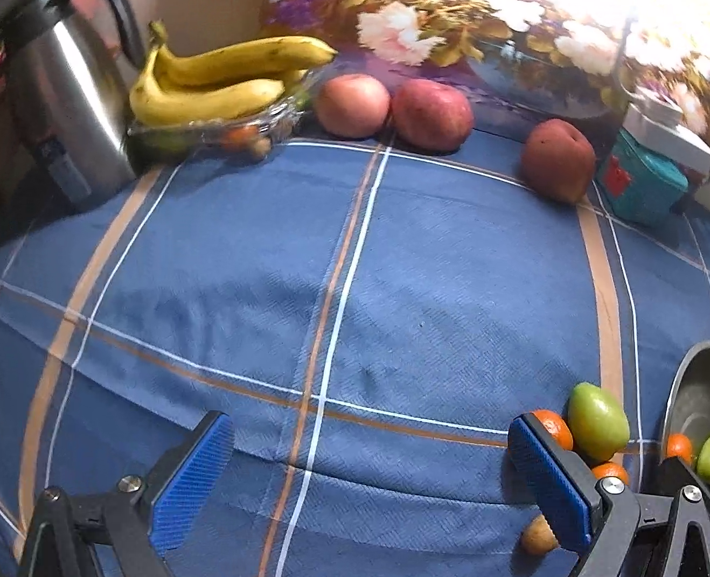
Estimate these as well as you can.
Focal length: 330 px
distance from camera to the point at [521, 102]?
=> approx. 28.4 centimetres
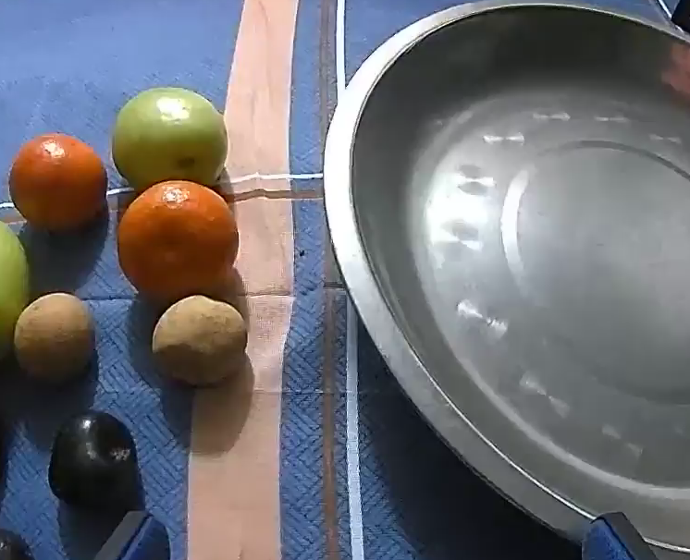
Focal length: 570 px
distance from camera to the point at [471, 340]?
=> approx. 16.8 centimetres
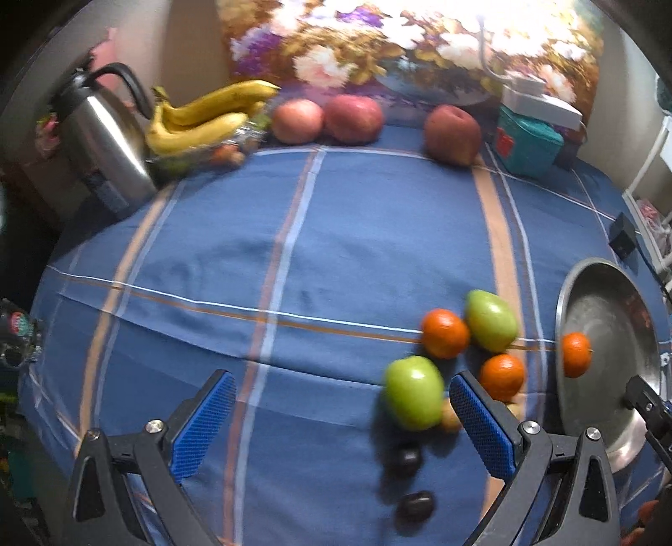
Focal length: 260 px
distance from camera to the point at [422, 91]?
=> approx. 26.5 centimetres
